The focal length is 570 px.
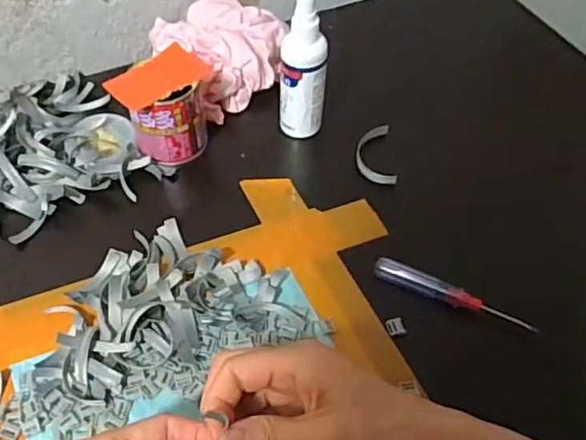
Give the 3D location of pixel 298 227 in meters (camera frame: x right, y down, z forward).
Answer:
(0.003, 0.007, 0.481)

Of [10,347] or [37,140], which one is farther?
[37,140]

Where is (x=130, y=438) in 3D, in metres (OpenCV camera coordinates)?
(-0.086, 0.116, 0.286)

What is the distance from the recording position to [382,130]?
1.804 ft

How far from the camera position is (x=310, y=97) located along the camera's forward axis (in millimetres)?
515

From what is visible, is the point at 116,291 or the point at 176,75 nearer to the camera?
the point at 116,291

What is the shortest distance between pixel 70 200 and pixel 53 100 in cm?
14.6

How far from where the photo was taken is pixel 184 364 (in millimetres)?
388

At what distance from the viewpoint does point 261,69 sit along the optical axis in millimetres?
566

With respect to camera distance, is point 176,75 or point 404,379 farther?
point 176,75

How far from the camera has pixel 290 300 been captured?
0.43 metres

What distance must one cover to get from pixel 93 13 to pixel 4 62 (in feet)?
0.33

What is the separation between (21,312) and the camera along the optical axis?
0.42 m

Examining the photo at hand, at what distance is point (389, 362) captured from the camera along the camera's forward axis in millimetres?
406

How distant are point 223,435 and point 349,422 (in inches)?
2.57

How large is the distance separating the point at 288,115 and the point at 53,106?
23.9 cm

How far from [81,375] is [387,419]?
0.21m

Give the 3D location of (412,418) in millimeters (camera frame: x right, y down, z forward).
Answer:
(63, 105, 295)

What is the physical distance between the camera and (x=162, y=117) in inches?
19.01

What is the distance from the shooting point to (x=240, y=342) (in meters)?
0.41

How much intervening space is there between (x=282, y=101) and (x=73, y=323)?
10.61 inches
